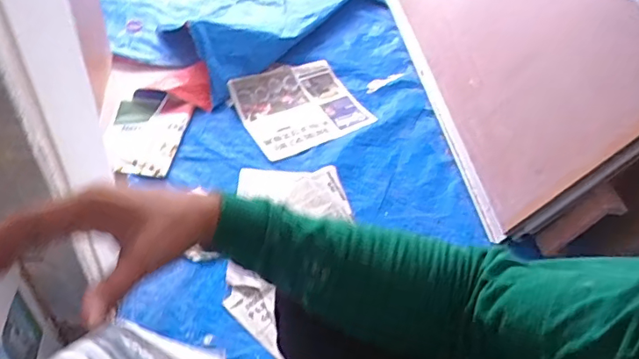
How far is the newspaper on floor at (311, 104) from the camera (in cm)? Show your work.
Edges: (228, 82), (376, 119)
Physical size ≈ 40.0 cm
Size in the image = √((376 - 228)² + (119 - 82)²) = 153 px
Focal length ≈ 520 px
Distance from the camera = focal length · physical size / size in the image = 520 · 40.0 / 153 = 135.9 cm
